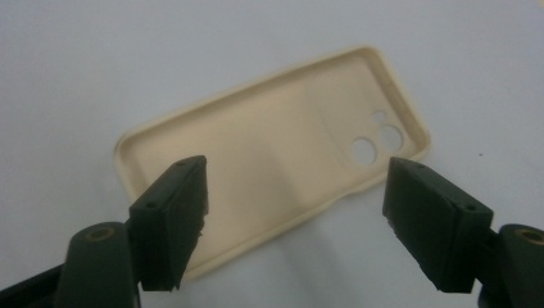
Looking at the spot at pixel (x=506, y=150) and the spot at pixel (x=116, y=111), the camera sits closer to the spot at pixel (x=116, y=111).
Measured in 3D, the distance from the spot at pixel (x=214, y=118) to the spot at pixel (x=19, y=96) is 104 millimetres.
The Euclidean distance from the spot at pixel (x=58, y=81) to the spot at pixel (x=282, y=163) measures 134 millimetres.
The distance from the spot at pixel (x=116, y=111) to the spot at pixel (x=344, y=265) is 153 millimetres.
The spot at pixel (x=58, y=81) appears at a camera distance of 154 millimetres.
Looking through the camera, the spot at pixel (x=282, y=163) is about 162 millimetres away.
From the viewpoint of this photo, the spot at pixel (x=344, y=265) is 153 millimetres away.
